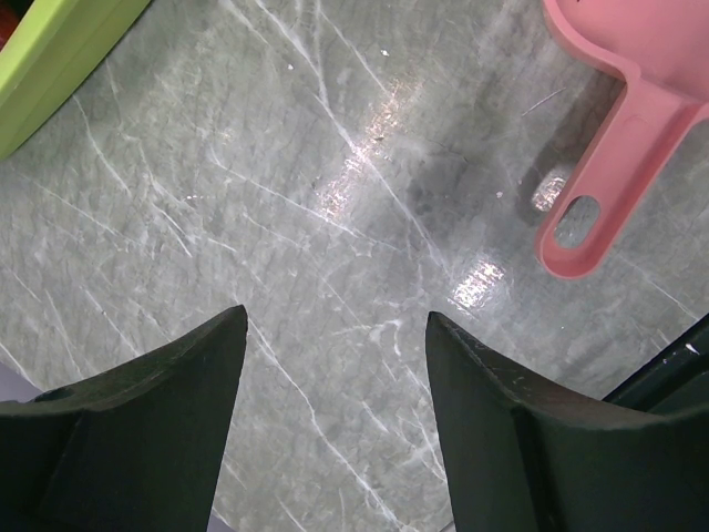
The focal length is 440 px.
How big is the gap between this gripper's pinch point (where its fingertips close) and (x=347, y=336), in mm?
126

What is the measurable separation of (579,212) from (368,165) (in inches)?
4.27

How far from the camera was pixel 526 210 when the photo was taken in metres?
0.218

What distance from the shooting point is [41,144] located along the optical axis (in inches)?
11.21

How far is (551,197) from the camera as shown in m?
0.213

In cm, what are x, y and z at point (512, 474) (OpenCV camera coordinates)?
(2.5, 3.2, 6.7)

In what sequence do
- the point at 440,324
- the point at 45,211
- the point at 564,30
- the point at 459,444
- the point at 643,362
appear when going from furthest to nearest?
1. the point at 45,211
2. the point at 643,362
3. the point at 564,30
4. the point at 440,324
5. the point at 459,444

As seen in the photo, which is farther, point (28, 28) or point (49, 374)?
point (49, 374)

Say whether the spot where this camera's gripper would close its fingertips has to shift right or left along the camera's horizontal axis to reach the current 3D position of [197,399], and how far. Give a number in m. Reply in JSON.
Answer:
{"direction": "left", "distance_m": 0.032}

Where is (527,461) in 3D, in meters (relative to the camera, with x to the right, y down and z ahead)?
(0.025, 0.028, 0.061)

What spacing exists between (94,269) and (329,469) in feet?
0.735

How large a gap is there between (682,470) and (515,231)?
197mm

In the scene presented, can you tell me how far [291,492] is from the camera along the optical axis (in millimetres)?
337

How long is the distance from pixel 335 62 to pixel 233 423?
0.855 ft

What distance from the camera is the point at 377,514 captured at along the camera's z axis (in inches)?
12.65

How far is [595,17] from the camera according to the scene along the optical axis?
7.17 inches

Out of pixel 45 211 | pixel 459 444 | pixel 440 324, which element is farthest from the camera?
pixel 45 211

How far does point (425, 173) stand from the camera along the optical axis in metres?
0.225

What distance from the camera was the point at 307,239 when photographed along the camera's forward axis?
257mm

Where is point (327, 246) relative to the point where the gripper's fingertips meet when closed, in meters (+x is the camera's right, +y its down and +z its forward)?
(-0.009, -0.031, 0.105)

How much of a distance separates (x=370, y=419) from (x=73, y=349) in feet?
0.810

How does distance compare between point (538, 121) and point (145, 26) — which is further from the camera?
point (145, 26)

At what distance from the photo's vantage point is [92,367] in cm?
34.9

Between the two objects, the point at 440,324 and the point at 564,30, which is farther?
the point at 564,30

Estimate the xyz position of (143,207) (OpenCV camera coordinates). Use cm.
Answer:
(-13.6, -4.0, 28.0)

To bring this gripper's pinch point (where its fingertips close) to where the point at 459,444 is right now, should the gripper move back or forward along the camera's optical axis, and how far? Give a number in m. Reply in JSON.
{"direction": "back", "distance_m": 0.049}

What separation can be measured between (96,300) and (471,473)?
0.316 metres
